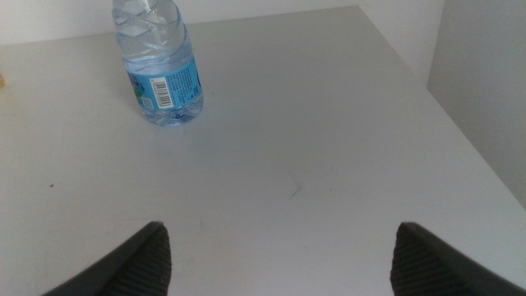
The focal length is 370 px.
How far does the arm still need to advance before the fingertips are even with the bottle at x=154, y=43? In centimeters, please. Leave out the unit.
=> 24.2
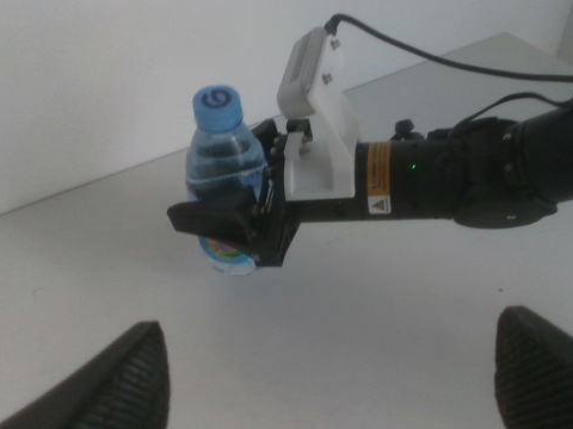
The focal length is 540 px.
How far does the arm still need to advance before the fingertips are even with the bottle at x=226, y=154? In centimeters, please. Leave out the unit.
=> 26.2
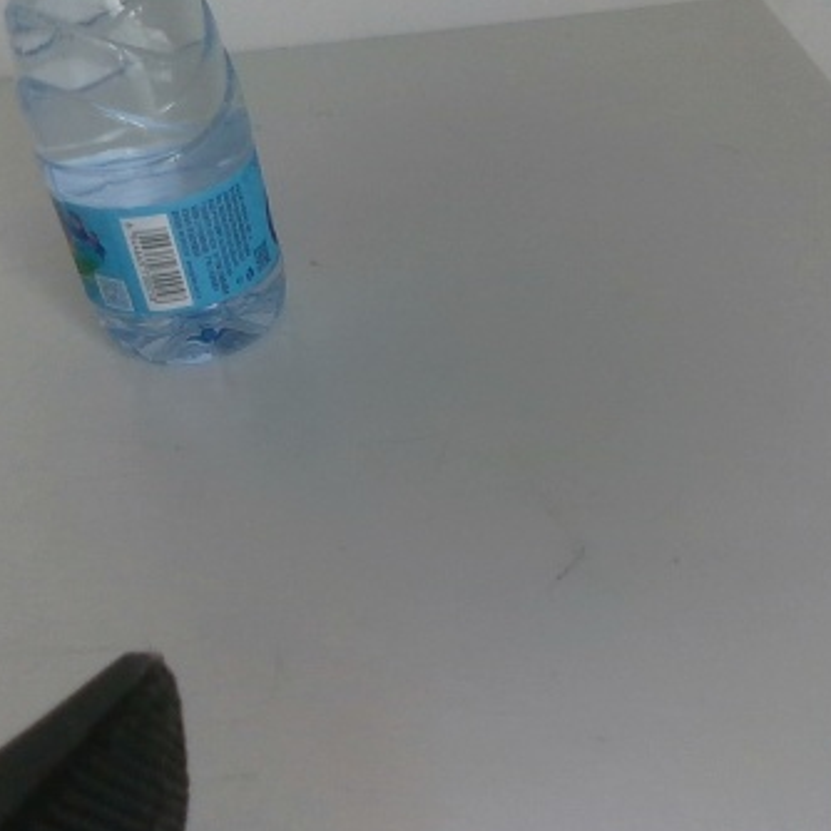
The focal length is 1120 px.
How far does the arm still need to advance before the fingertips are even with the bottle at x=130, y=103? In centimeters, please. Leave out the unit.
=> 24.0
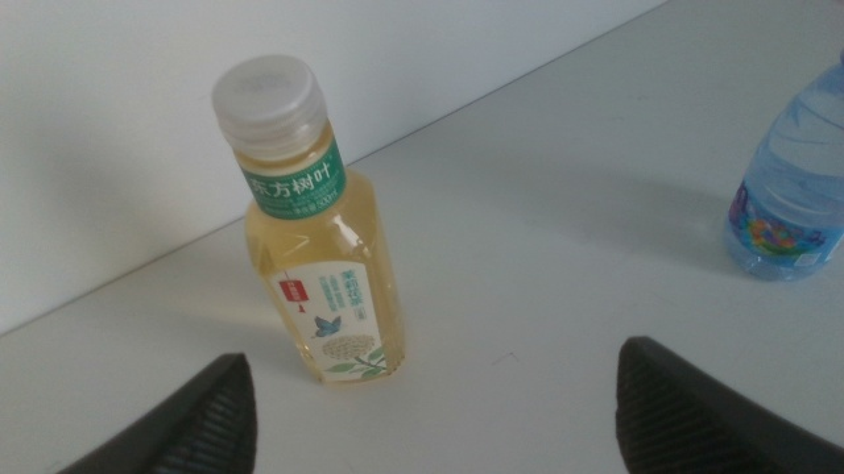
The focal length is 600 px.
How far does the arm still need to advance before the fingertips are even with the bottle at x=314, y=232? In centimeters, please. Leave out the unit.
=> 13.3
